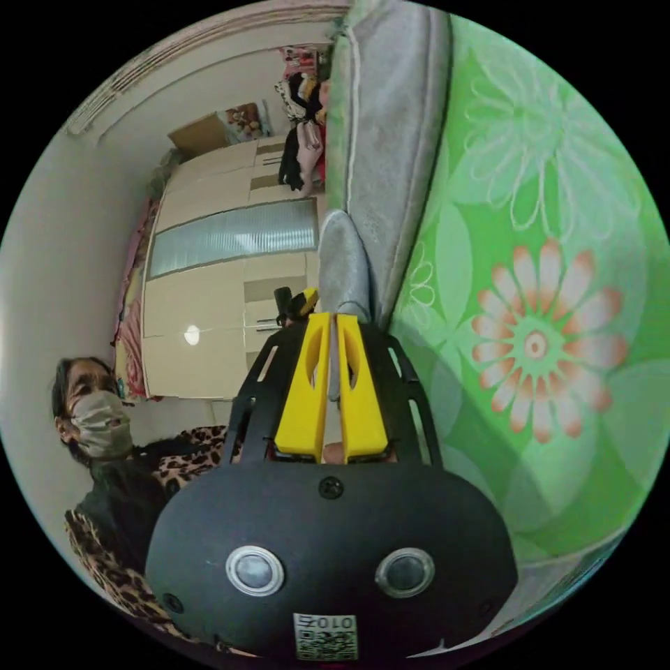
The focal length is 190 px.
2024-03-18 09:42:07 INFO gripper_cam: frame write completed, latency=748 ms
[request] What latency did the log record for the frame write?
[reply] 748 ms
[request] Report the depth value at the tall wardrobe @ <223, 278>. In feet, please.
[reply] Its depth is about 4.3 feet.
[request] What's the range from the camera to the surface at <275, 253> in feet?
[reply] I'd say 4.4 feet.
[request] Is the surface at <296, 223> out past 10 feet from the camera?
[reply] no
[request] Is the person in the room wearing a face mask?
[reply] Yes, the person has a mask over their nose and mouth.
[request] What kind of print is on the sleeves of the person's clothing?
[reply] The sleeves have a leopard-spot print.
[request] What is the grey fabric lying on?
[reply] The green floral fabric
